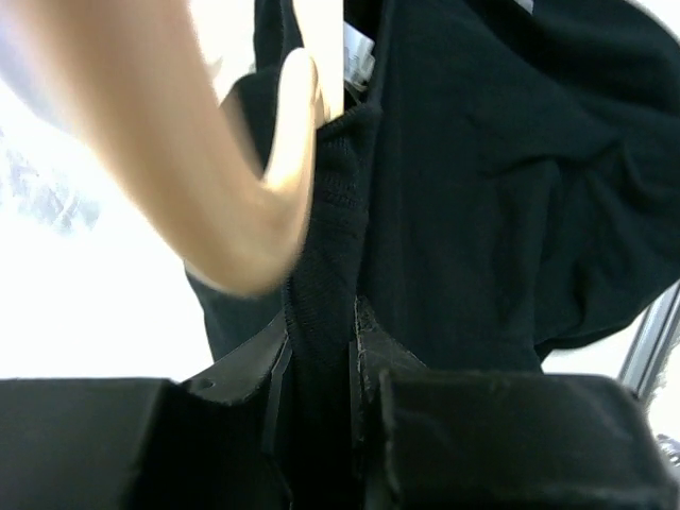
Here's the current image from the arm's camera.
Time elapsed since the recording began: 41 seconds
**Question:** What's the z-distance of the spot at [410, 66] from the camera?
**Answer:** 24.5 cm, roughly.

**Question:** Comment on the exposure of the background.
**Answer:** Overexposed and washed out.

**Question:** Out of the spot at [418, 125] and the spot at [28, 328], which one is the farther away?
**Answer:** The spot at [28, 328] is more distant.

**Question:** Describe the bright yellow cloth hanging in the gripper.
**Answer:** The cloth in the gripper is black, not bright yellow.

**Question:** Estimate depth: the spot at [651, 185].
**Answer:** The depth is 24.7 cm.

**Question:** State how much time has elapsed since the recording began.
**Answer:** 41 seconds

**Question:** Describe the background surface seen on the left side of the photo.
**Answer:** It is a very bright, white surface with little visible detail.

**Question:** Is it the point at pixel [500, 181] or the spot at [408, 413] that's closer to the camera?
**Answer:** Closer: the spot at [408, 413]

